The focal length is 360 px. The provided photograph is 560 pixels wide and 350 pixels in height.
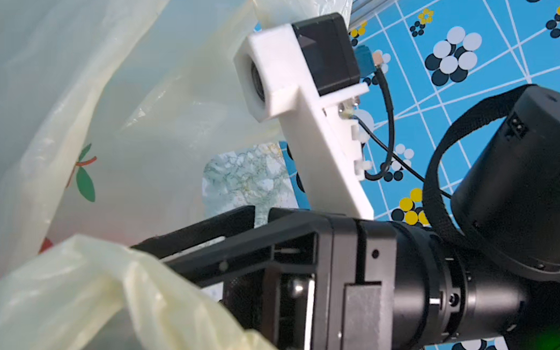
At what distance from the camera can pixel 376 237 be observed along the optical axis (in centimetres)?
12.0

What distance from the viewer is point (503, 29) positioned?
0.695 metres

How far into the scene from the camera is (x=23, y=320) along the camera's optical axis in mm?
71

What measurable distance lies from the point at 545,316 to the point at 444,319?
0.061m

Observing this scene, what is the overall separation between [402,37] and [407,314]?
76.5cm

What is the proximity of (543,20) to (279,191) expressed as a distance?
0.589 meters

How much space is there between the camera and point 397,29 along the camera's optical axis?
0.804 m

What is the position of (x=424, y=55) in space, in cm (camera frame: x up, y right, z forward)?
(23.8, 31.1, 76.8)

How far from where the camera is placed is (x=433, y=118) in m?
0.743

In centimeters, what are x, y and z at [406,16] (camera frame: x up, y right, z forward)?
(32.5, 28.2, 79.6)

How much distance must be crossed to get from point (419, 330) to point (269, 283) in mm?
80

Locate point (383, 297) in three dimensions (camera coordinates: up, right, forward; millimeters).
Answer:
(-39, 36, 120)

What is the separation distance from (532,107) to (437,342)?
10.2 cm

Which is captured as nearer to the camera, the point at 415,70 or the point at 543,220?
the point at 543,220

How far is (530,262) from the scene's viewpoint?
0.468 feet

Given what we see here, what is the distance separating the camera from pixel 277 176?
78.7 cm

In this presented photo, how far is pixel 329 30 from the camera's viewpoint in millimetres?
152

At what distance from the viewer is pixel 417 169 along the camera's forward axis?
74.8 centimetres
